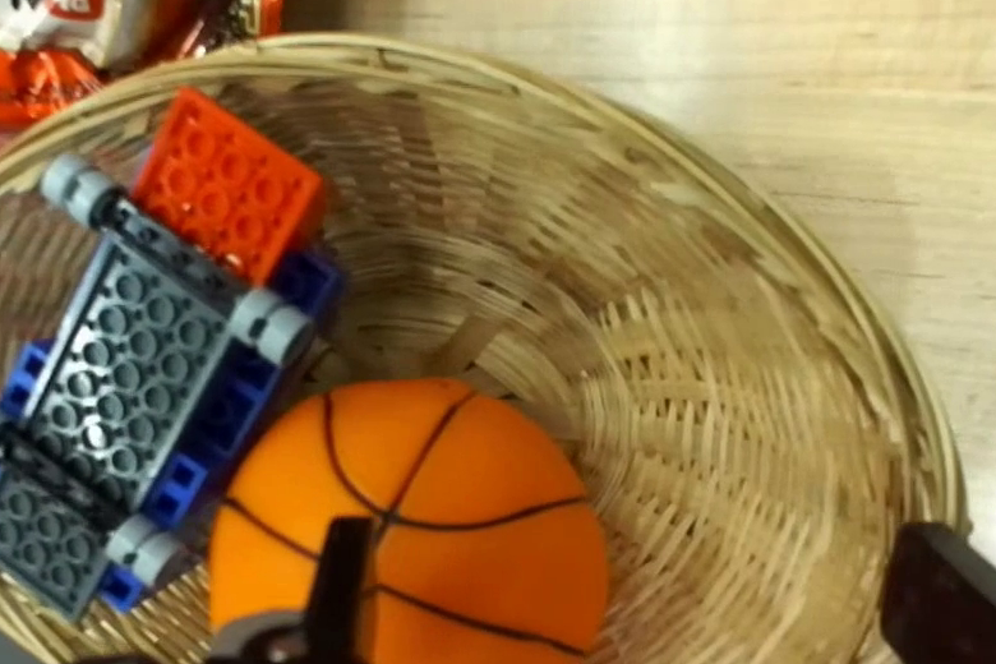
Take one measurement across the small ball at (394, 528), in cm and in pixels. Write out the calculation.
Physical span ≈ 7.9 cm
Endpoints: (238, 477), (608, 599)
Span in the image = √((608 - 238)² + (599 - 477)²) = 390 px
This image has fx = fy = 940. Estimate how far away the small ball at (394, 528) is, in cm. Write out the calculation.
Distance = focal length · physical span / span in the image = 940 · 7.9 / 390 = 19.0 cm
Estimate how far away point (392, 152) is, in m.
0.20
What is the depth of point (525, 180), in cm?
19.3
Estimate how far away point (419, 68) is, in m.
0.17
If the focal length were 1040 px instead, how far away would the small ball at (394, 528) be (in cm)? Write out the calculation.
Distance = focal length · physical span / span in the image = 1040 · 7.9 / 390 = 21.1 cm
